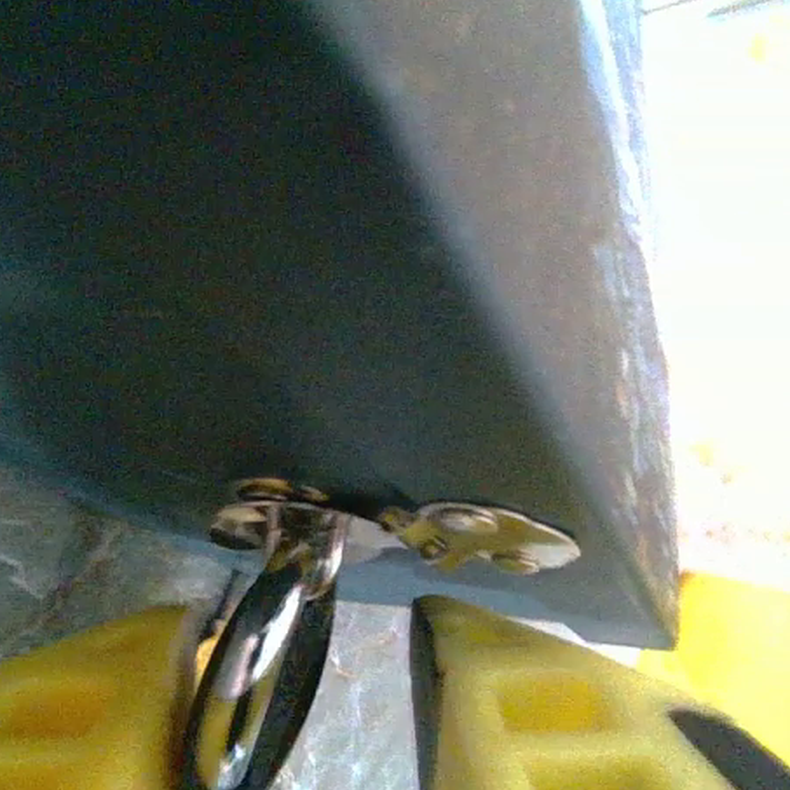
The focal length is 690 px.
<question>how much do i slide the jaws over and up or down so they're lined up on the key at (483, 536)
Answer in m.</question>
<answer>0.018 m right / 0.026 m up</answer>
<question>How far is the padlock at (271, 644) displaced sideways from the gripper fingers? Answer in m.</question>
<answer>0.004 m left</answer>
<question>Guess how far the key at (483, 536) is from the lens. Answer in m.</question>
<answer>about 0.073 m</answer>
